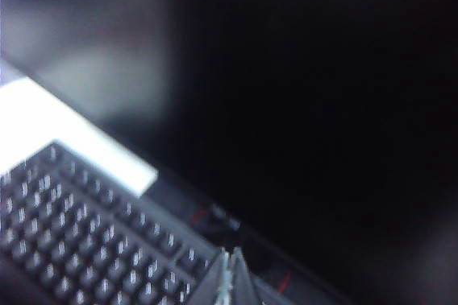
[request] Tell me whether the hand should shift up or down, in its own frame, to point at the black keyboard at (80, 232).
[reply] down
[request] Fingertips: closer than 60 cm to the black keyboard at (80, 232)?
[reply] yep
